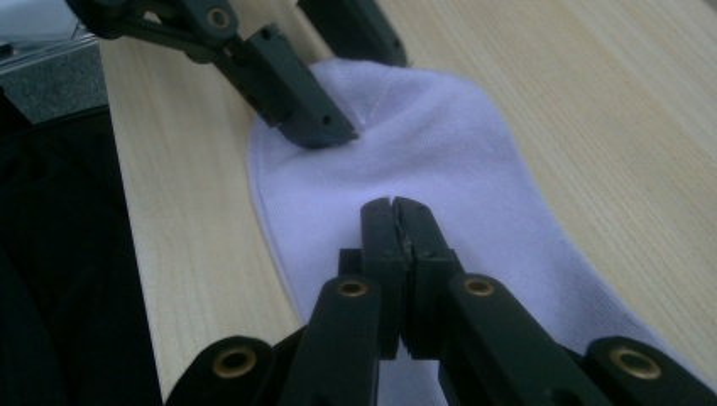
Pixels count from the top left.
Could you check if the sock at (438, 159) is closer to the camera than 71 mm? no
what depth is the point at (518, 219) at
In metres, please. 0.119 m
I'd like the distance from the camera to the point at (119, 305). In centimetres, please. 20.0 cm
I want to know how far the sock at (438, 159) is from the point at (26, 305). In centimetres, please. 22.5 cm
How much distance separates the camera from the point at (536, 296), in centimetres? 9.6 cm
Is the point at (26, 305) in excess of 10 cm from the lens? yes
